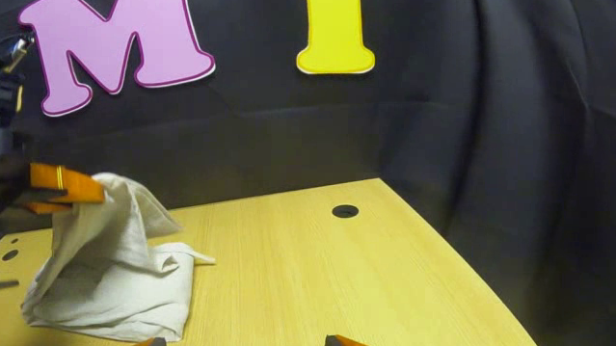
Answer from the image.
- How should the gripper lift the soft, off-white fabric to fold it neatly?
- Pinch it by an edge or corner and move it slowly so it doesn't bunch up.
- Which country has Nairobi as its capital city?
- Kenya
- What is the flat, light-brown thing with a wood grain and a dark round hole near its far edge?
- A wooden tabletop
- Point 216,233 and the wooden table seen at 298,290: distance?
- About 246 millimeters
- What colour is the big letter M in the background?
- Light purple or pink
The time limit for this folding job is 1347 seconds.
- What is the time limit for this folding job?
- The time limit is 1347 seconds.
